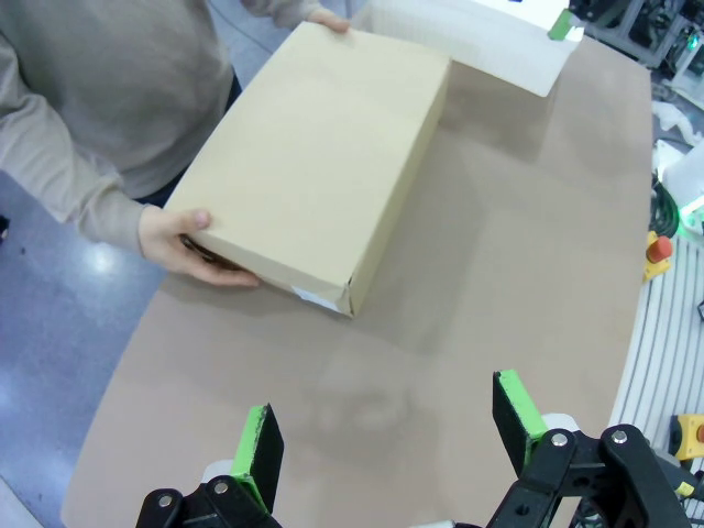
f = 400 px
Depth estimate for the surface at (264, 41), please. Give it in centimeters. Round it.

180 centimeters from the camera.

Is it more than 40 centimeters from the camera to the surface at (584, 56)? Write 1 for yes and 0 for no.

1

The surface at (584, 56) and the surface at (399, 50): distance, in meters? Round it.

It's about 0.45 meters.

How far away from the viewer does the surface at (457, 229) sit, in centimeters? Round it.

50 centimeters, roughly.

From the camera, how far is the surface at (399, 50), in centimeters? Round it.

The camera is 45 centimeters from the surface at (399, 50).

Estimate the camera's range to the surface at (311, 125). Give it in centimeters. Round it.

41 centimeters or so.

